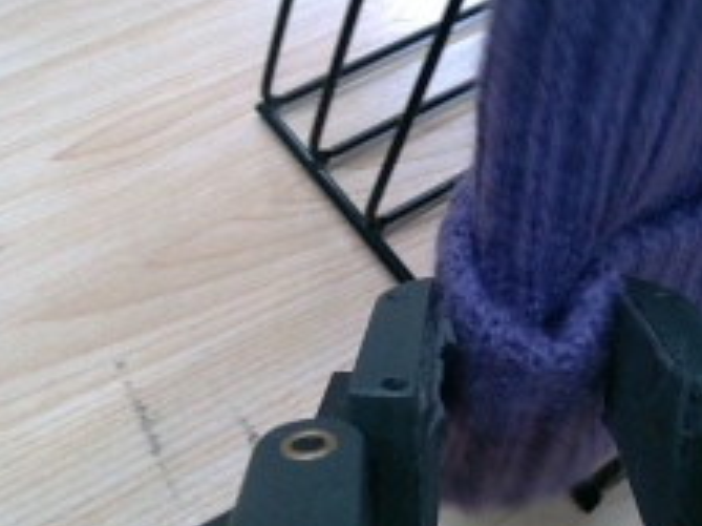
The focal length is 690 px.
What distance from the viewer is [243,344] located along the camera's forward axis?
18.7 centimetres

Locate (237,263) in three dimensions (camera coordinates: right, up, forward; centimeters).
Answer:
(-3.1, 0.0, 20.2)

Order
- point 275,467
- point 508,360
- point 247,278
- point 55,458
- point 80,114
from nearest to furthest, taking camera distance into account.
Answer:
point 275,467
point 508,360
point 55,458
point 247,278
point 80,114

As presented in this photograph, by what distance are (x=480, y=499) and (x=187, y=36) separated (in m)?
0.206

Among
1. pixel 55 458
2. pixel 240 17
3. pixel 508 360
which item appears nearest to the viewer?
pixel 508 360

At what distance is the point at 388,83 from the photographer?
238mm

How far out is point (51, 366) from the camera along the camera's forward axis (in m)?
0.190

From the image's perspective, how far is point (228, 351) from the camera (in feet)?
0.612

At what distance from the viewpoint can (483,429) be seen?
0.323 ft

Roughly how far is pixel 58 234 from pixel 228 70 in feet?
0.262

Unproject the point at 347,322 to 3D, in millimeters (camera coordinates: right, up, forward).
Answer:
(0, -16, 187)

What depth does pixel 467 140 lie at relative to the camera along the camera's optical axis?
0.219m

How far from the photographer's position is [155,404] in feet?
0.591

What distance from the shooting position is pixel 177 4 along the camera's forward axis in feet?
0.894

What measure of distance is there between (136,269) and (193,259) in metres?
0.016

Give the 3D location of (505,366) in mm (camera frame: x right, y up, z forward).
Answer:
(21, -14, 90)

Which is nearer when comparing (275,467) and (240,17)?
(275,467)

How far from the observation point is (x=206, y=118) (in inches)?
9.30

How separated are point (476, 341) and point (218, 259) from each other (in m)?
0.124

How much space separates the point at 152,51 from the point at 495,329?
0.206m

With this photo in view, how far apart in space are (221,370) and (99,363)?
3.2 centimetres

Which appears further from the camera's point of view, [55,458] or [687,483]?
[55,458]

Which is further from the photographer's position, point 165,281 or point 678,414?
point 165,281
